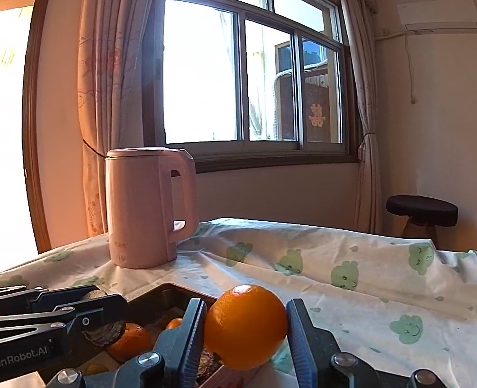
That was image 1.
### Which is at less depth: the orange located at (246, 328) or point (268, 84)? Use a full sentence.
In this photo, of the orange located at (246, 328) and point (268, 84), the one closer to the camera is the orange located at (246, 328).

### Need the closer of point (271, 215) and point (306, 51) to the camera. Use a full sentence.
In the depth comparison of point (271, 215) and point (306, 51), the closer one is point (271, 215).

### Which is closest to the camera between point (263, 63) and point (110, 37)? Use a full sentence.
Between point (263, 63) and point (110, 37), the one more in the foreground is point (110, 37).

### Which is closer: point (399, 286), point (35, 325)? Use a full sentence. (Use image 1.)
Of point (399, 286) and point (35, 325), the shallower in depth is point (35, 325).

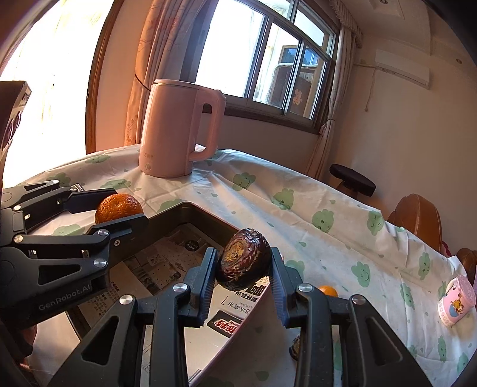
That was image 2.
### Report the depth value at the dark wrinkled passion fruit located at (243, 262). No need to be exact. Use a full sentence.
The scene depth at the dark wrinkled passion fruit located at (243, 262) is 0.1 metres.

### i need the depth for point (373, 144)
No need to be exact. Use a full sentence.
From where the picture was taken, point (373, 144) is about 1.8 metres away.

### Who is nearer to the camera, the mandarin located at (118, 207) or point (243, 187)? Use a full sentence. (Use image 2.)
Between the mandarin located at (118, 207) and point (243, 187), the lens is nearest to the mandarin located at (118, 207).

